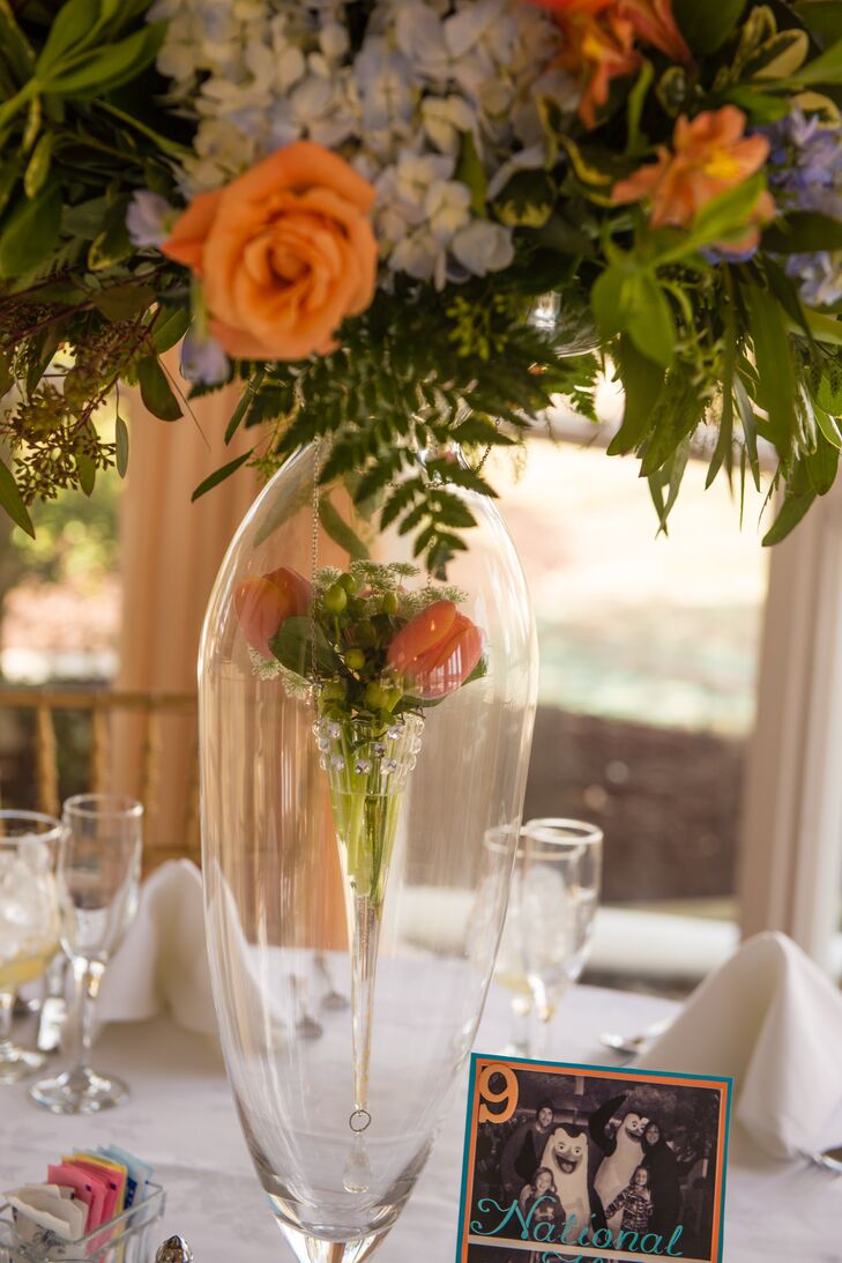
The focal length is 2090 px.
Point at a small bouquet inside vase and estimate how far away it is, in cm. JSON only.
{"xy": [362, 718], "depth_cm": 100.2}
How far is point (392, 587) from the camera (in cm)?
99.9
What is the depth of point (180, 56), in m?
0.898
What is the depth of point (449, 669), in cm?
100.8
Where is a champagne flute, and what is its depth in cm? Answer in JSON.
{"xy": [95, 934], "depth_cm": 127.0}
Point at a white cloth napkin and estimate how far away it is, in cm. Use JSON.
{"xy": [163, 955], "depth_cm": 139.8}
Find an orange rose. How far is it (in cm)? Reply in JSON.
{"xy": [283, 254], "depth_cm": 86.7}
